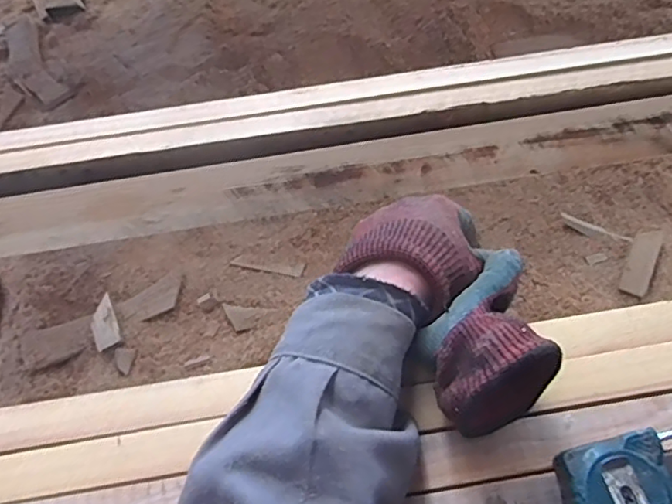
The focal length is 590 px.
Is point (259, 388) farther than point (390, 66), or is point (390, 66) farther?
point (390, 66)

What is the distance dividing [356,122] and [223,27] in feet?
3.059

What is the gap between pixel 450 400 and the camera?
0.359m

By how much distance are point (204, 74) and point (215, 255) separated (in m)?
0.428

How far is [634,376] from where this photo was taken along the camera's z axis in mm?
406

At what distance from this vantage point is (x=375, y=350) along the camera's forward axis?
0.364m

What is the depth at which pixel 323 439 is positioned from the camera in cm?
31.4

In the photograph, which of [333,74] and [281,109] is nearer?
[281,109]

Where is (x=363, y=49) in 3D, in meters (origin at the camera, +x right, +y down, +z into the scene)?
(0.059, -0.424, 1.234)

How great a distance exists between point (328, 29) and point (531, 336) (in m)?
1.072

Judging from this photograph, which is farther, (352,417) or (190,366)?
(190,366)

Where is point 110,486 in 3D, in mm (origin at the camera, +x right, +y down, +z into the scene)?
(-150, 156, 405)

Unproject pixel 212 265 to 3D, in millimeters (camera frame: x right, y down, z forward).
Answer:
(-214, 23, 1040)

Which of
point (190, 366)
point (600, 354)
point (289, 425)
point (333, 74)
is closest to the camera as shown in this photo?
point (289, 425)

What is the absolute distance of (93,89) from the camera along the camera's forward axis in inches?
48.05

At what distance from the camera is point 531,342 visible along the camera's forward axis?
1.123 feet

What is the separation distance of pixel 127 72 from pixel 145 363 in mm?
648

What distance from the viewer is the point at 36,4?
4.544 ft

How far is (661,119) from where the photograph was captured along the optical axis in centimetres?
51.1

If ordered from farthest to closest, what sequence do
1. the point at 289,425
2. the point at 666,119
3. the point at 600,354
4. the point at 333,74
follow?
the point at 333,74, the point at 666,119, the point at 600,354, the point at 289,425

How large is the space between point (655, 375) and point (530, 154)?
210mm

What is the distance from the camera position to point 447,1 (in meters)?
1.266

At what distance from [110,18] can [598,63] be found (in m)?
1.187
